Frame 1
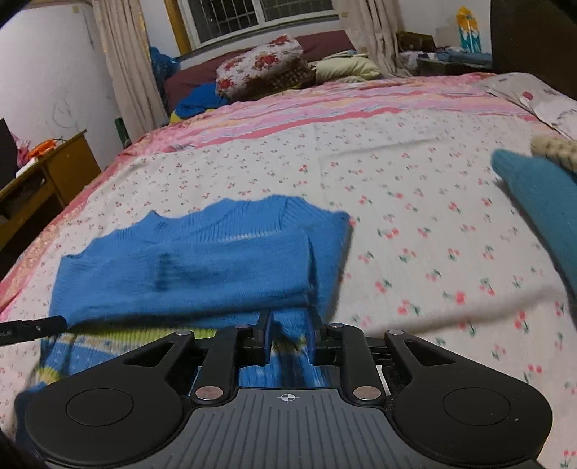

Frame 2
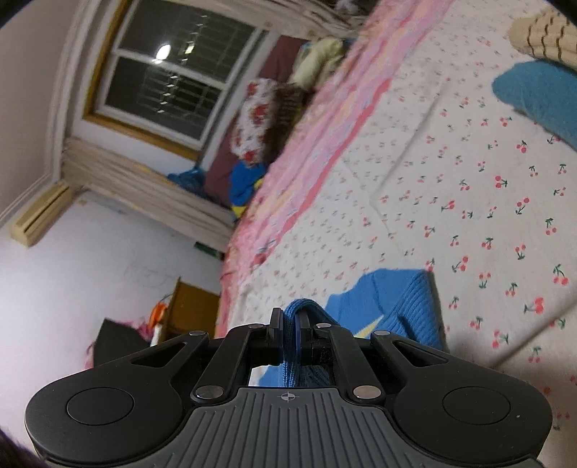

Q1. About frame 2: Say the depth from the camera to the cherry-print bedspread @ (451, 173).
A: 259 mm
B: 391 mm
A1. A

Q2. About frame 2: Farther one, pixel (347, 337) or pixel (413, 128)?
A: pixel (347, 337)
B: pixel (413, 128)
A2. B

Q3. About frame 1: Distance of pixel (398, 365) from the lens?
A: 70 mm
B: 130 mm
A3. A

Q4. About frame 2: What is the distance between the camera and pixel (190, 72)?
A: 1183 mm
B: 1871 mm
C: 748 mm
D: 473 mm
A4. B

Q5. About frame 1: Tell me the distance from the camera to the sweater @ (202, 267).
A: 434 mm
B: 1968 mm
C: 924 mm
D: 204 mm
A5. D

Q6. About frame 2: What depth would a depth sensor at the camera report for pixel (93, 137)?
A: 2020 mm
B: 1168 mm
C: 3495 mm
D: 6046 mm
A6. A

